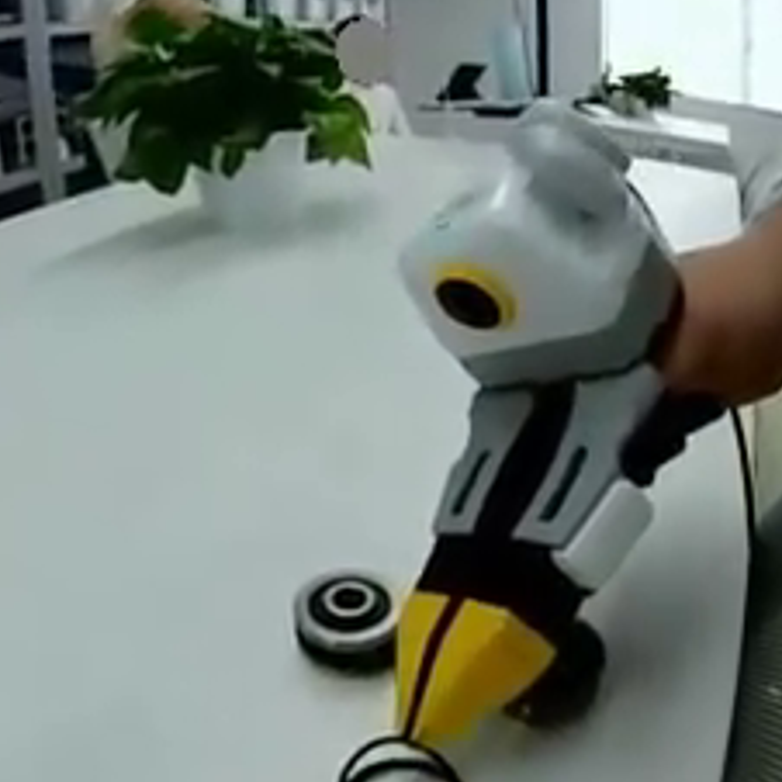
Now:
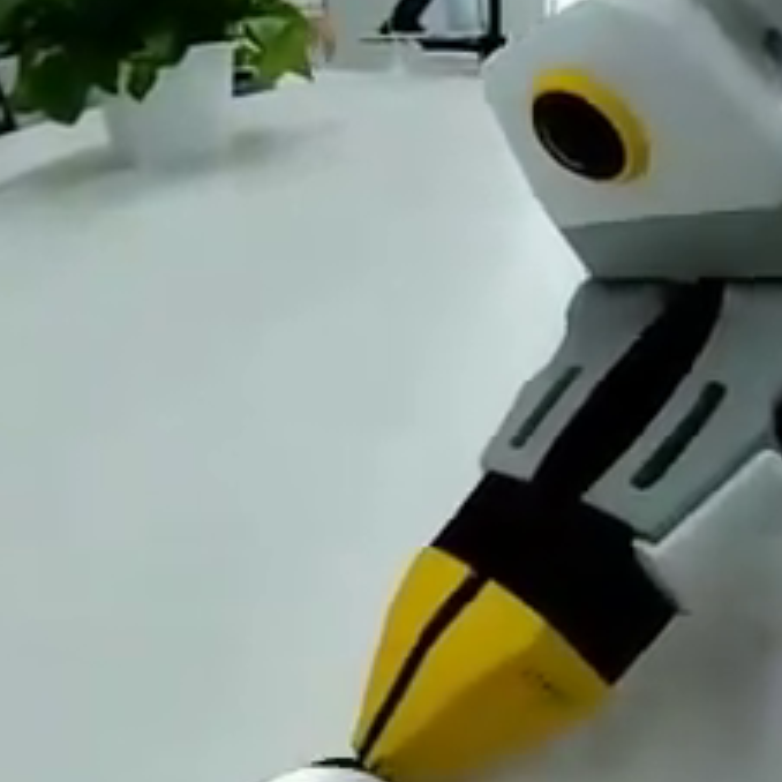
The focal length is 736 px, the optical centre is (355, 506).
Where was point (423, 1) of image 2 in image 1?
[477, 70]
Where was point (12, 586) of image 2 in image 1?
[175, 506]
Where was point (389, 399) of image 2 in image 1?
[410, 413]
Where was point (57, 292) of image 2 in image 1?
[178, 334]
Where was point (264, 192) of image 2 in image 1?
[332, 261]
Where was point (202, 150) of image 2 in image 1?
[281, 218]
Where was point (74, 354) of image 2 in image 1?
[199, 378]
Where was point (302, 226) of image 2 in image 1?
[360, 291]
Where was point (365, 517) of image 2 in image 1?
[388, 476]
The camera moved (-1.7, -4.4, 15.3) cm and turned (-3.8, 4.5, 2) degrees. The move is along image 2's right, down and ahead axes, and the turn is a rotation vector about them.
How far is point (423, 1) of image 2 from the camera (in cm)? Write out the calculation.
In image 1: (477, 70)
Lens distortion: too large to triangulate
Estimated depth ≈ 167.0 cm
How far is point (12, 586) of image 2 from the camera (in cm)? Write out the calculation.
In image 1: (175, 506)
Lens distortion: too large to triangulate
Estimated depth ≈ 20.2 cm
